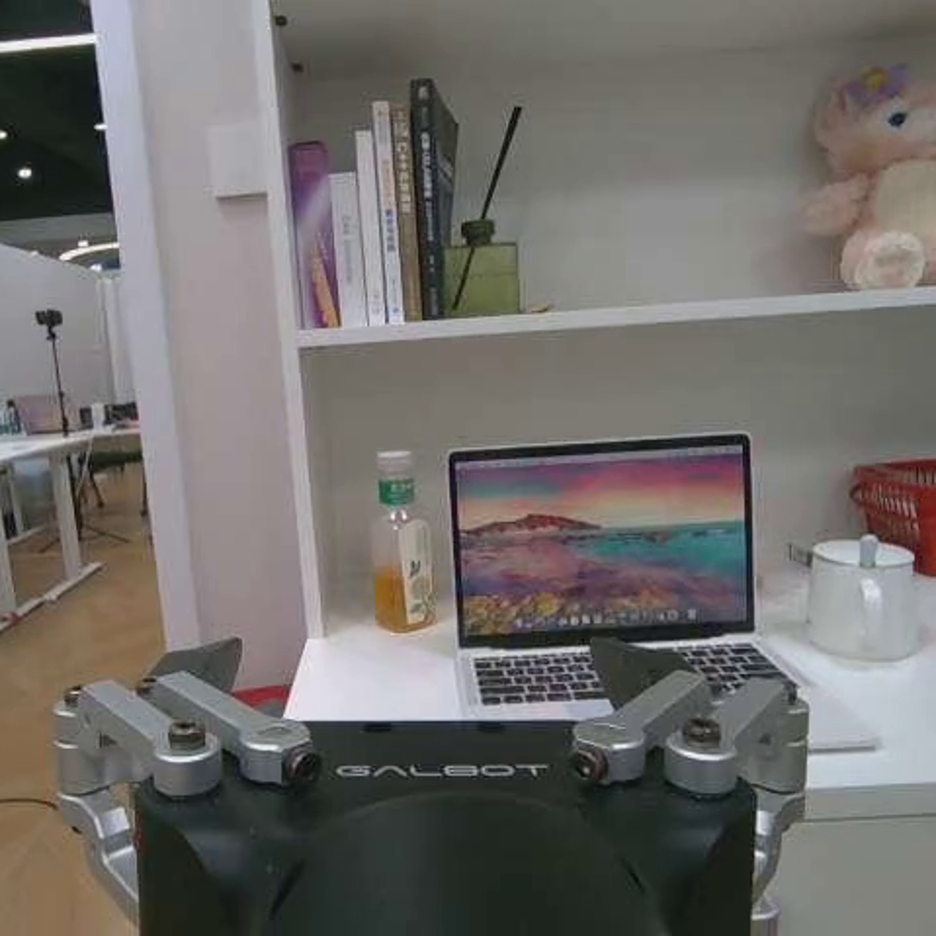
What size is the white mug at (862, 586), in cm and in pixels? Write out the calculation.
Physical size ≈ 11.5 cm
Edge pixels: (862, 538), (862, 661)
Size in the image = 661 - 538 = 123 px
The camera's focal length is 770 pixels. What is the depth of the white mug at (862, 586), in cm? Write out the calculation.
Distance = focal length * physical size / size in the image = 770 * 11.5 / 123 = 72.0 cm
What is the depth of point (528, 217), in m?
1.025
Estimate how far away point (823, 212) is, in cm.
91.8
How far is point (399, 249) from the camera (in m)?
0.853
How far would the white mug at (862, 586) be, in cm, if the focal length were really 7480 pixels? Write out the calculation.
Distance = focal length * physical size / size in the image = 7480 * 11.5 / 123 = 699.3 cm
